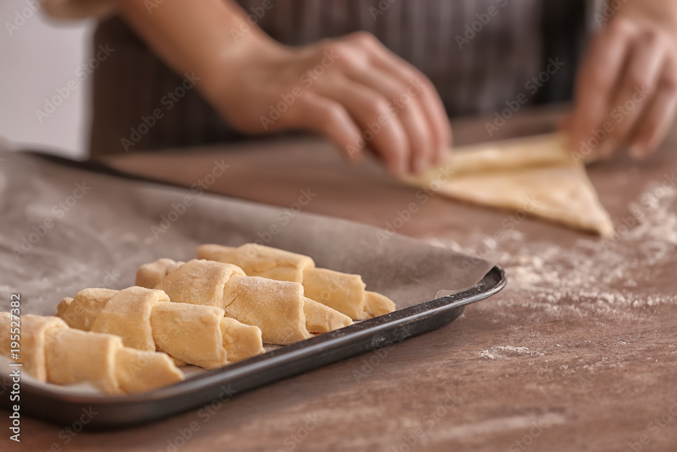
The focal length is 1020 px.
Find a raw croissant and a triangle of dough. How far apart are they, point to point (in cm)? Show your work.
Raw croissant: pixel (244, 297), depth ≈ 51.2 cm
Triangle of dough: pixel (522, 181), depth ≈ 79.7 cm
Gap in the image plane ≈ 20.4 cm
Depth gap = 79.7 - 51.2 = 28.5 cm
Distance = sqrt(gap in the image plane^2 + depth gap^2) = sqrt(20.4^2 + 28.5^2) = 35.0 cm
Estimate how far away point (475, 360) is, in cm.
50.1
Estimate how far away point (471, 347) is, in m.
0.51
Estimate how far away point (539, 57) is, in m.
1.06
